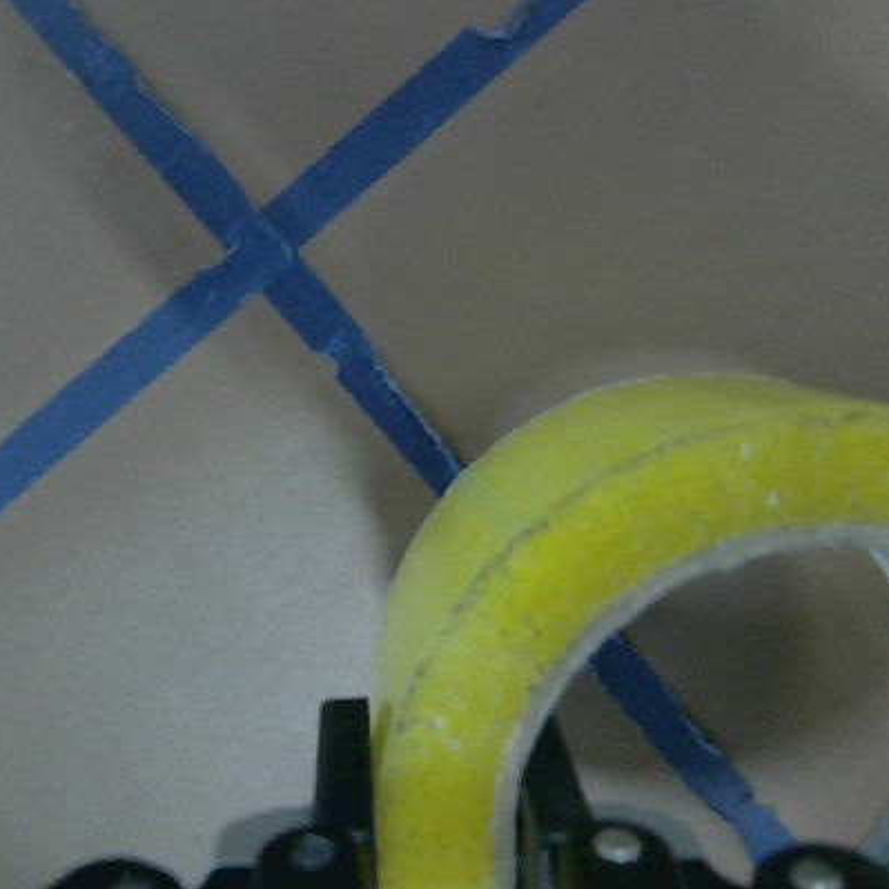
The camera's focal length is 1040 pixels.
What translation of the gripper, in its own frame, lands the fingertips on the tape at 642,489? Answer: The tape at 642,489 is 0.023 meters right, 0.049 meters up and 0.030 meters back.
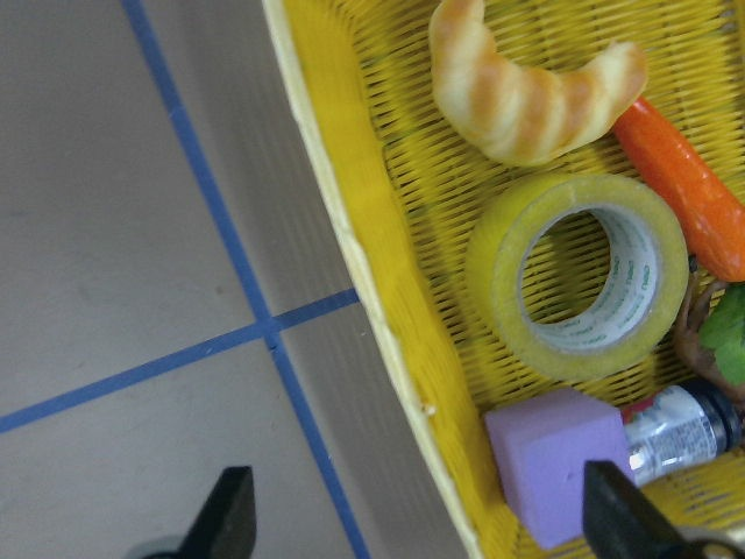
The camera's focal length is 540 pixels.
What translation of the gripper, in its own frame, lands the fingertips on the tape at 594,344? Answer: The tape is 0.110 meters right, 0.006 meters up and 0.145 meters forward.
